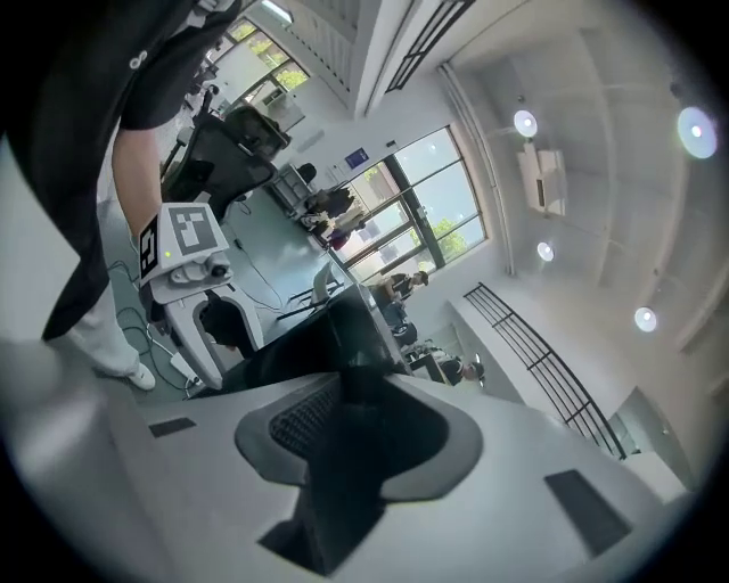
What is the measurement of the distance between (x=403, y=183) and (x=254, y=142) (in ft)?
13.243

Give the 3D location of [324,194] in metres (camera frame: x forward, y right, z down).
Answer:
(3.479, -0.865, -2.104)

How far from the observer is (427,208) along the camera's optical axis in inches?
169.16

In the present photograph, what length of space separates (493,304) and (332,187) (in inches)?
221.64

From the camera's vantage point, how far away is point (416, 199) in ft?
13.449

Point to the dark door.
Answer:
[343,342]

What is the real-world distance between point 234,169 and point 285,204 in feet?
10.451

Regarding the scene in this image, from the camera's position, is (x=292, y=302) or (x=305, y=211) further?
(x=305, y=211)

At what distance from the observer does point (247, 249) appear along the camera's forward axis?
1880mm

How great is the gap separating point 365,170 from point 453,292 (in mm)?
4552

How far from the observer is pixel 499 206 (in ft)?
12.540

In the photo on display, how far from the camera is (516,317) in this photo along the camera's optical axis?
3.860 m

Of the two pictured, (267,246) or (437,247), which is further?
(437,247)

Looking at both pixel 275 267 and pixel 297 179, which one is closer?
pixel 275 267

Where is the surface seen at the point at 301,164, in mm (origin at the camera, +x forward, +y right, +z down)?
(3112, -1334, -2689)

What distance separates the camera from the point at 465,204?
14.108 ft

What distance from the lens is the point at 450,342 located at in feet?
20.493

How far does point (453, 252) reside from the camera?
16.599ft
